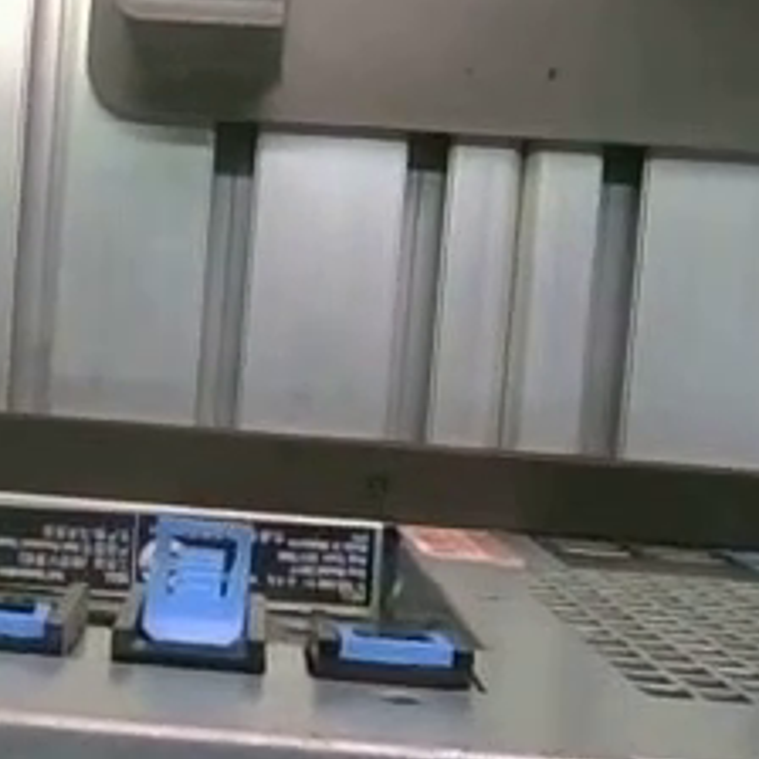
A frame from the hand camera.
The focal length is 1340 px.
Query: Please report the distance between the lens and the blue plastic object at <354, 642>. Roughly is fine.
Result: approximately 13 centimetres
